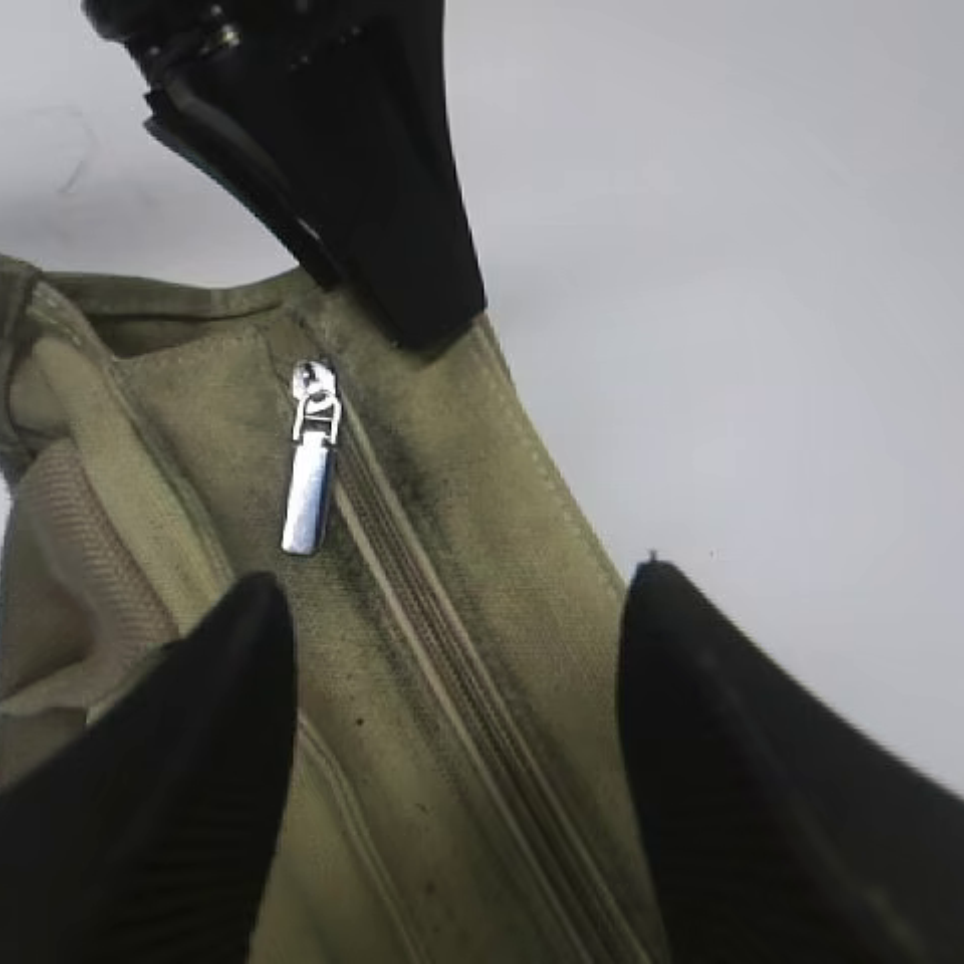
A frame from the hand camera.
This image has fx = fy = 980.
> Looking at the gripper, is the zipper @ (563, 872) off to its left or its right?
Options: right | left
right
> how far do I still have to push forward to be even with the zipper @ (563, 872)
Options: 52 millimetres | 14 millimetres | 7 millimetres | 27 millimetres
27 millimetres
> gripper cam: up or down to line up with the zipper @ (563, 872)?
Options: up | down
down
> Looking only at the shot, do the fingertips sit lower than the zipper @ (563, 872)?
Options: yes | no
no
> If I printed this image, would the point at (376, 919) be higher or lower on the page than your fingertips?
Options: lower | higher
lower
